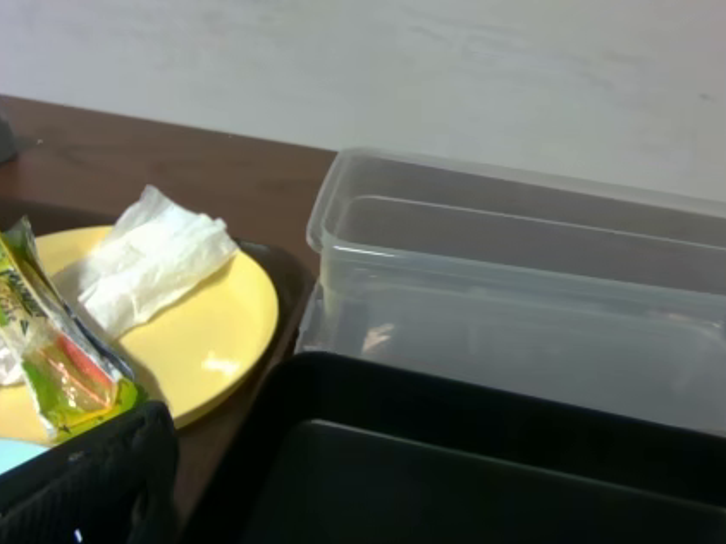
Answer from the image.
Imagine someone sliding the snack wrapper at (x=83, y=389) over to the yellow plate at (x=195, y=348). Right or left, in the image?
A. left B. right
-> B
With a forward move of 0.08 m, do the fingertips end up beyond where they'd be level with the snack wrapper at (x=83, y=389)?
A. Yes B. No
-> B
